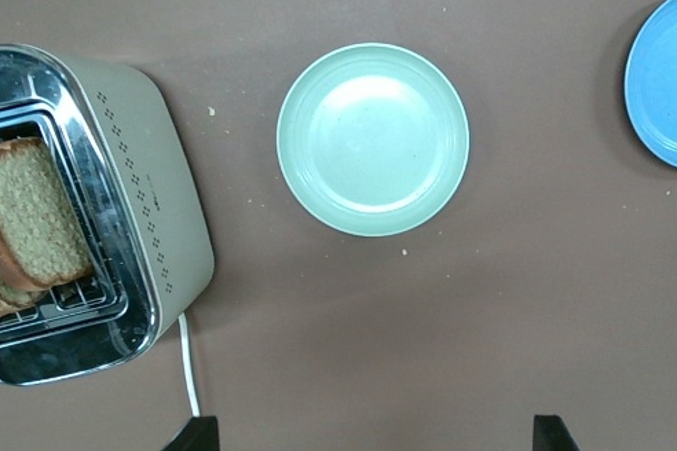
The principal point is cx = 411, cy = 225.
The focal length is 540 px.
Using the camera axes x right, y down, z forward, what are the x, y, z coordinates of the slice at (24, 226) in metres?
(-0.264, 0.000, 0.360)
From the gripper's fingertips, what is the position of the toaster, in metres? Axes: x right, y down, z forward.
(-0.220, -0.143, 0.227)
